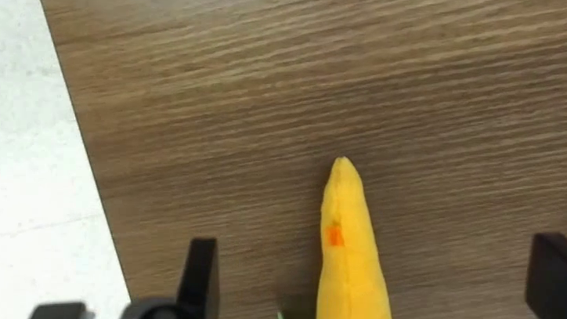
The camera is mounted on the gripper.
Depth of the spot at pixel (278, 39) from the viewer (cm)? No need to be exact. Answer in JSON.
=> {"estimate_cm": 30}
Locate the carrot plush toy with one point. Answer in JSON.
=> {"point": [352, 290]}
